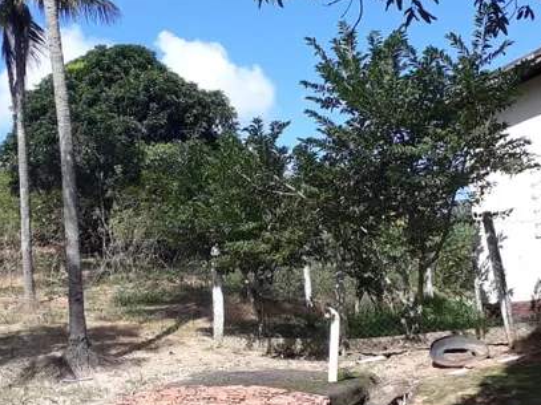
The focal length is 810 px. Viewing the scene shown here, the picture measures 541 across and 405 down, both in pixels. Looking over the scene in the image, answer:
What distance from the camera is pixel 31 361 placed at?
10.7 m

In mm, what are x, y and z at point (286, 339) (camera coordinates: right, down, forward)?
(232, 2063, 12211)

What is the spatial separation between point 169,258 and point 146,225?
106cm

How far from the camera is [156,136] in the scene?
26.1 metres

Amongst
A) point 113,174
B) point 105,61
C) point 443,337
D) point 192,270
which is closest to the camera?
point 443,337

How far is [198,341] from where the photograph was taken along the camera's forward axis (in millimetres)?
12729

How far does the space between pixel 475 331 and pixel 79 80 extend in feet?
66.2

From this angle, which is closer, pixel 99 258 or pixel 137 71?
pixel 99 258

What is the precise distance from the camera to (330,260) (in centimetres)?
1119

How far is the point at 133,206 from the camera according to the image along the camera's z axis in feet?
68.4

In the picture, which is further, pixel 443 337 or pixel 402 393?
pixel 443 337

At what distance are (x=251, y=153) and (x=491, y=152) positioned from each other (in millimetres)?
3014

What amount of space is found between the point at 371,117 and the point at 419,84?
2.25 ft

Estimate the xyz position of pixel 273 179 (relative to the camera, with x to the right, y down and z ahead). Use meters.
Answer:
(0.02, -0.30, 10.97)

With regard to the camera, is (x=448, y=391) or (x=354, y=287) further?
(x=354, y=287)

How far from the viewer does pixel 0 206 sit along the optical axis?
22290 millimetres

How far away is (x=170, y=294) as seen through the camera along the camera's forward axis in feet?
58.5

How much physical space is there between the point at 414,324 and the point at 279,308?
5.39 m

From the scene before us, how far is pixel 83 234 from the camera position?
23173 mm

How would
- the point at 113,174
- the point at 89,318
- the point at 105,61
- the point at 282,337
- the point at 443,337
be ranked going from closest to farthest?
1. the point at 443,337
2. the point at 282,337
3. the point at 89,318
4. the point at 113,174
5. the point at 105,61

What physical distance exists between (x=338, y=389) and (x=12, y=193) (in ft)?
63.2

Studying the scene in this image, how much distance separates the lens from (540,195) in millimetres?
11545

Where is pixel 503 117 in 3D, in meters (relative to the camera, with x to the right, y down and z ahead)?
(3.27, -1.20, 12.04)
